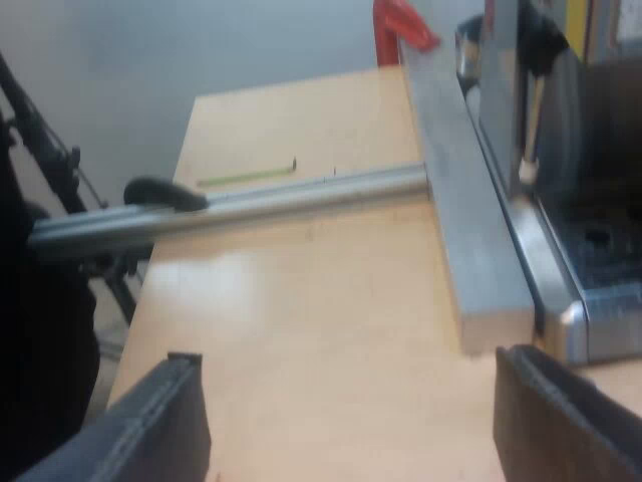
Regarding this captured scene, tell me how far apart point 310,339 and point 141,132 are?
3.104 feet

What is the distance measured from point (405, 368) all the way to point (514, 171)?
6.91 inches

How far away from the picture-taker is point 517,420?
107mm

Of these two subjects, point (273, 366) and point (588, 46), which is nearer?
point (588, 46)

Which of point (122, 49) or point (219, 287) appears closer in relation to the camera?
point (219, 287)

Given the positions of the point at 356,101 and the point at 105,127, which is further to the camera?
the point at 105,127

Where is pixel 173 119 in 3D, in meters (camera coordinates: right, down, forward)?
(-0.326, -0.285, 1.275)

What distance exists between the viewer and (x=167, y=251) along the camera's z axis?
23.77 inches

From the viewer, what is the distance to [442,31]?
72.2 centimetres

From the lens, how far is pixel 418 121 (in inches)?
23.80

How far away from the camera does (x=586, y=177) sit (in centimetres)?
48.6

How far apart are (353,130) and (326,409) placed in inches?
14.23

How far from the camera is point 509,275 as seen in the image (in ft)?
1.457

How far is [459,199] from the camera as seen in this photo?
51.2 cm

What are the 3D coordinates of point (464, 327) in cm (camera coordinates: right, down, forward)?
(9.8, 5.1, 43.8)

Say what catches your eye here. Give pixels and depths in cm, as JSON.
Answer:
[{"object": "thick aluminium beam", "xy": [471, 201], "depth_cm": 50.7}, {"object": "espresso machine", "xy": [592, 251], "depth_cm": 44.2}, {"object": "metal rail", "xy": [251, 206], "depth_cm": 59.3}, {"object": "red clamp", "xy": [401, 25], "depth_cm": 72.4}]

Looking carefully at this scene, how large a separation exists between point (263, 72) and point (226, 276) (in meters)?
0.741

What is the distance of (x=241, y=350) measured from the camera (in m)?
0.499
